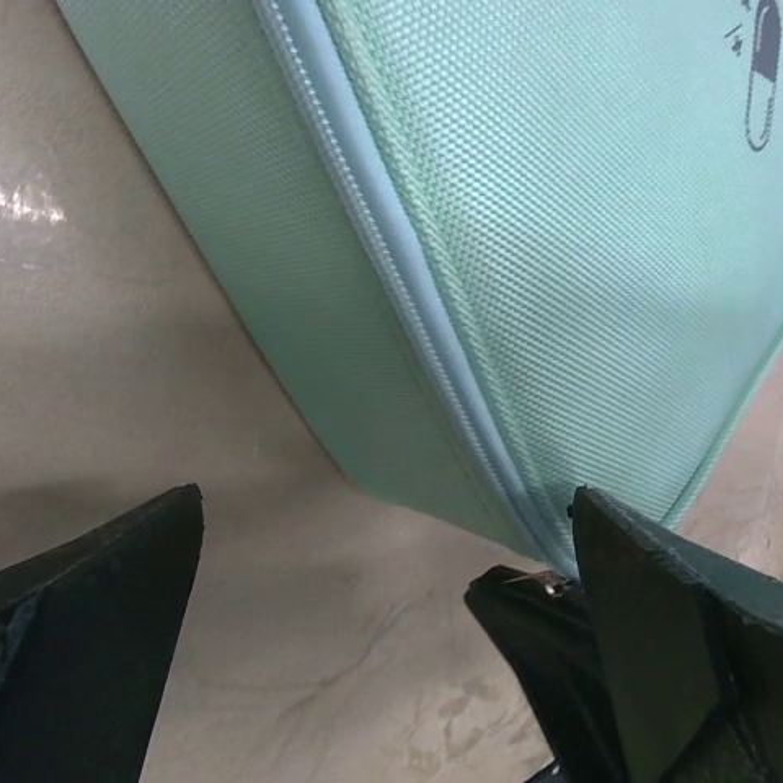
[request] The dark capsule logo, left of the hand or right of it?
[reply] right
[request] How far in front of the tool tip does the dark capsule logo sit along the tool axis, ignoring sideways offset, in cm? Round it. Just the number.
[reply] 10
